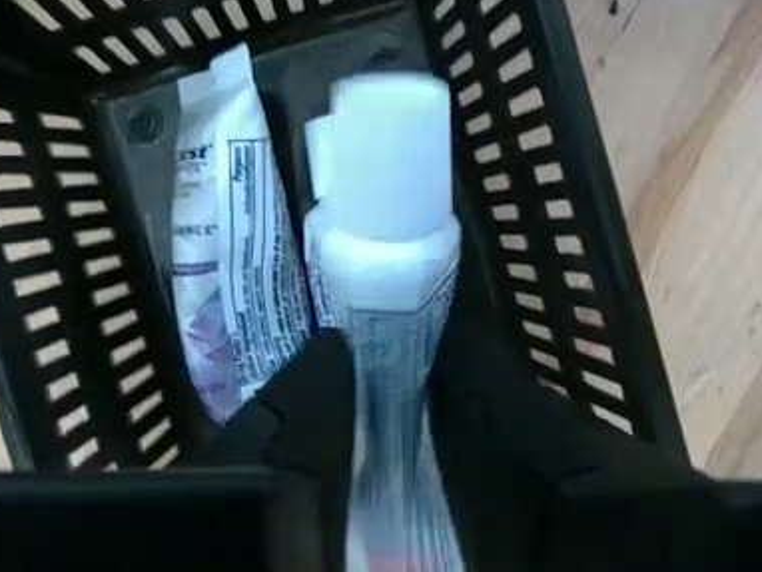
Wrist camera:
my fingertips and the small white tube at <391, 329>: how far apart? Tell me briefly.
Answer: I'd put it at 0.016 metres.
